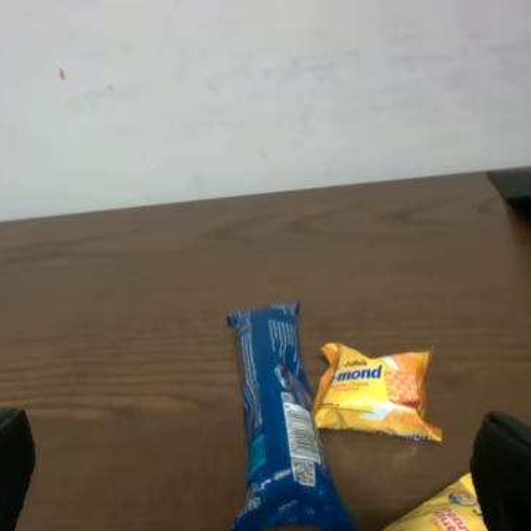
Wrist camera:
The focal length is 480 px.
**Question:** Robot self-check: advance 2 inches in gripper direction; still short of the barcode at <301, 437>?
**Answer:** yes

**Question:** To line the hand up with the barcode at <301, 437>, how far left or right, and how far up or down? Measure in inches.
**Answer:** Adjust 1.1 inches to the right and 4.4 inches down.

**Question:** How far in the gripper's pointing direction does the dark blue Cadbury packet lie beyond the fingertips? Measure in inches.
**Answer:** 3.2 inches forward.

**Question:** Side of the dark blue Cadbury packet with respect to the end effector: left or right?
**Answer:** Right.

